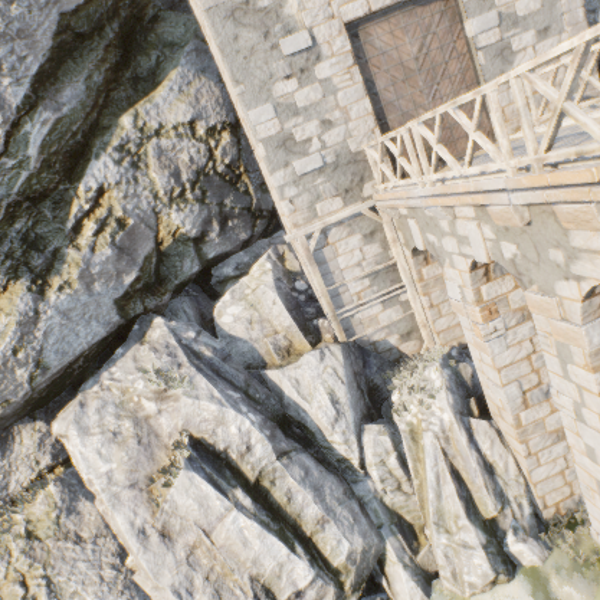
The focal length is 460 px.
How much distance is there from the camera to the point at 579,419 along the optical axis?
7.10 m

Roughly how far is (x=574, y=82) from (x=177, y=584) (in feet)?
36.9

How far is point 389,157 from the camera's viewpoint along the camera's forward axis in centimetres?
1209

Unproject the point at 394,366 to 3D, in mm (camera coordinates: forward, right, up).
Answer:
(12905, 2705, -1898)

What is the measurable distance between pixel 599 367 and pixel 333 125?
817 cm

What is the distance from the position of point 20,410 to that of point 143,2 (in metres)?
11.0

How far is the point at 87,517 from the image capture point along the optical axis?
1105cm

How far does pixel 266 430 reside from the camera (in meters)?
10.8

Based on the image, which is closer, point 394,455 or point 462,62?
point 394,455

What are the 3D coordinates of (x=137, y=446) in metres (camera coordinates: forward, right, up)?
(11.04, -3.89, -3.55)

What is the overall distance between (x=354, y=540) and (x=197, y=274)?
829cm

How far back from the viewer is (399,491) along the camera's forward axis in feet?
36.2

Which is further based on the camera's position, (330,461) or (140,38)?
(140,38)

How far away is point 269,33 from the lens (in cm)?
1101

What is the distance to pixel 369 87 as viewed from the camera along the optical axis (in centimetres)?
1170

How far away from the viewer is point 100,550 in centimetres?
1070

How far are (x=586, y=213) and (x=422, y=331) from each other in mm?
8037

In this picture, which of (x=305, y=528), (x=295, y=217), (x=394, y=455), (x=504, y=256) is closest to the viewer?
(x=504, y=256)

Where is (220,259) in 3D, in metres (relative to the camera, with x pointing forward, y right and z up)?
(13.40, -2.26, 1.13)

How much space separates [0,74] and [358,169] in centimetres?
836

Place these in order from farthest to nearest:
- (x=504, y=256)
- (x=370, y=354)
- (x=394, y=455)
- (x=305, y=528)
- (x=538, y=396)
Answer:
(x=370, y=354) > (x=394, y=455) > (x=305, y=528) > (x=538, y=396) > (x=504, y=256)

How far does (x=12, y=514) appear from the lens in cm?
1107

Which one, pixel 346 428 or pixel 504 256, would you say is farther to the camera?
pixel 346 428
